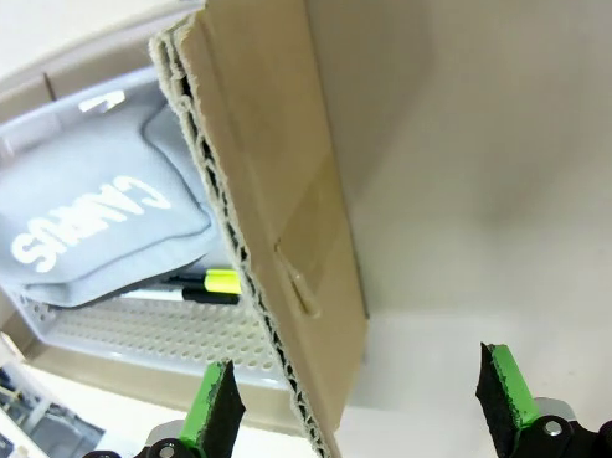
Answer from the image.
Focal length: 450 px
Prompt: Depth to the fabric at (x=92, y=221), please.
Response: 0.24 meters

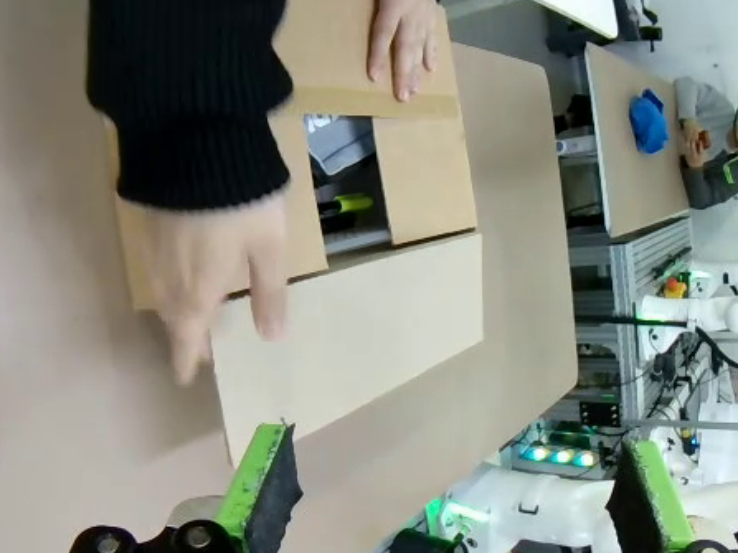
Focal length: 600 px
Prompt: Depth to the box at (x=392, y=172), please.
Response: 0.54 meters

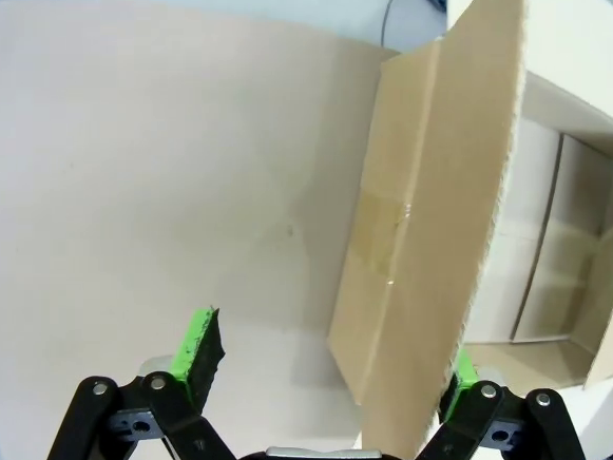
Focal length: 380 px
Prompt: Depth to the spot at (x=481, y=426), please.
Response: 0.08 meters

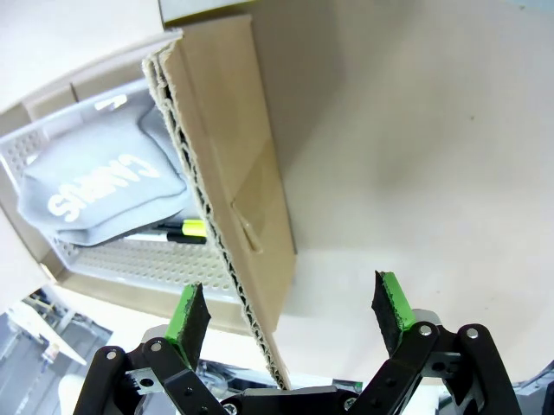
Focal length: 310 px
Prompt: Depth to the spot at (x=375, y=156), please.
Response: 0.25 meters

